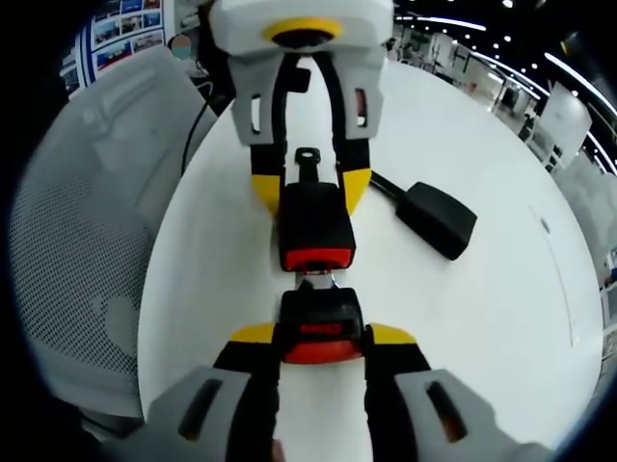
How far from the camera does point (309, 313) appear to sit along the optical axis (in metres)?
0.110

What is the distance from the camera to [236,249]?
153 mm

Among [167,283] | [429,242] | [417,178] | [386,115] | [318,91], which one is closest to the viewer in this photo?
[167,283]

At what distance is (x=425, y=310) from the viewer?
5.19 inches

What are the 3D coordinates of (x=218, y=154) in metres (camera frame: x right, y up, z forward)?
(-0.120, 0.100, 0.220)

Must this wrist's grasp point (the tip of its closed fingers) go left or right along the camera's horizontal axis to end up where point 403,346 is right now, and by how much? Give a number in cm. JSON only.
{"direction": "right", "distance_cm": 3.6}

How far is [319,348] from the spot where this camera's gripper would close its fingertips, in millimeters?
26

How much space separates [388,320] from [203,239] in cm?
15.9

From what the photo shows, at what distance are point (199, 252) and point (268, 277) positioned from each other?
65mm

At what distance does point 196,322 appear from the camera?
0.389 feet

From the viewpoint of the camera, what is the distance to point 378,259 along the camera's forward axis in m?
0.155

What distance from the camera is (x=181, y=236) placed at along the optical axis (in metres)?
0.156

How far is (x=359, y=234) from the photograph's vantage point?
16.6 centimetres

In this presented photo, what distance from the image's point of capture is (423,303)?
135 millimetres

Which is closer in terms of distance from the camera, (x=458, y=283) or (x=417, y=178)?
(x=458, y=283)

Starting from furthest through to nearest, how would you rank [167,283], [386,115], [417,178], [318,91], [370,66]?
1. [318,91]
2. [386,115]
3. [417,178]
4. [167,283]
5. [370,66]

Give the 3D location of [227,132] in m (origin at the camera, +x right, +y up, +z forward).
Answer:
(-0.128, 0.150, 0.251)

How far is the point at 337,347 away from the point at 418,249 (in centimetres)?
11.0

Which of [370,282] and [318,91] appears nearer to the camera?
[370,282]

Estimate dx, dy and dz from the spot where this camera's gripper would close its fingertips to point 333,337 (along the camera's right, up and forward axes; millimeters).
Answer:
(6, 5, -24)

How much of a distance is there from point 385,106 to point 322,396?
0.459 metres

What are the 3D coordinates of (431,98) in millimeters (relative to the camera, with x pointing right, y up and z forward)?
(372, 434, 461)

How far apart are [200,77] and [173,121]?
146.5 centimetres

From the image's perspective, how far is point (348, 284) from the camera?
0.142m

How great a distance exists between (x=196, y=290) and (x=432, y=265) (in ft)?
0.632

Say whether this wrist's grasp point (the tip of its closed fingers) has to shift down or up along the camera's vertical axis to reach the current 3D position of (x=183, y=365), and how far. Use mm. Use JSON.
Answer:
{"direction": "down", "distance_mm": 31}
